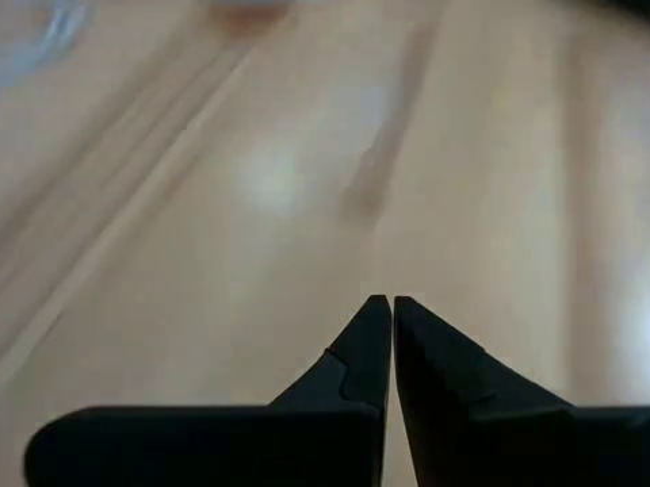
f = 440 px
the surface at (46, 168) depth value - 183 millimeters
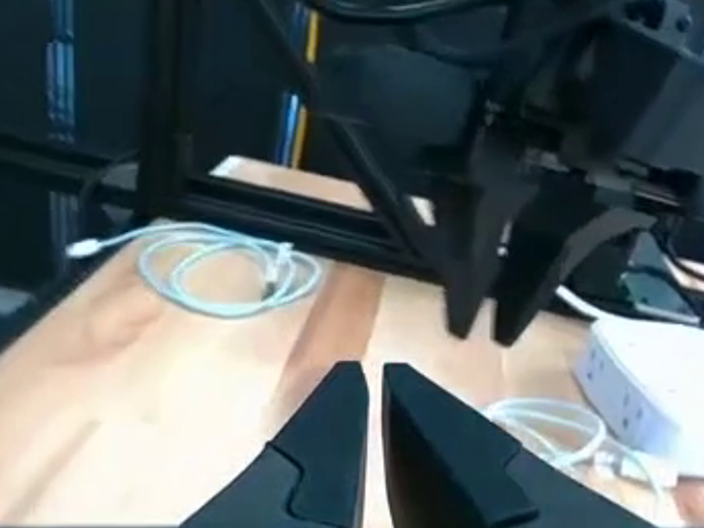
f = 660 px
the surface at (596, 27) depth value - 240 millimeters
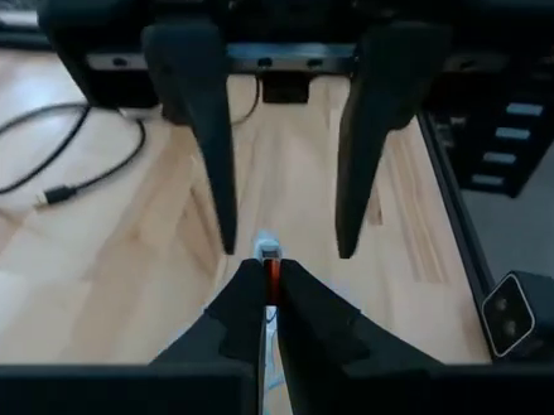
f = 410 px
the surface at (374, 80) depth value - 143 millimeters
